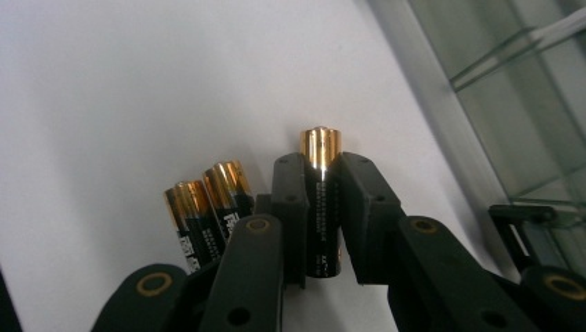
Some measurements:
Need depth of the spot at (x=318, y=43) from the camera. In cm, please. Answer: around 11.8 cm
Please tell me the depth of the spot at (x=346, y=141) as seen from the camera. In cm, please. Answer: around 11.6 cm
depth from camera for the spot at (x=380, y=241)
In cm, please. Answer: around 7.2 cm
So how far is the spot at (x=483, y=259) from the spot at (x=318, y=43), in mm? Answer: around 104 mm
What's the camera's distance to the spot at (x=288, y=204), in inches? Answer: around 2.8 in
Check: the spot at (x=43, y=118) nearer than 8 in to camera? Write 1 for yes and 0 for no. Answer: 1
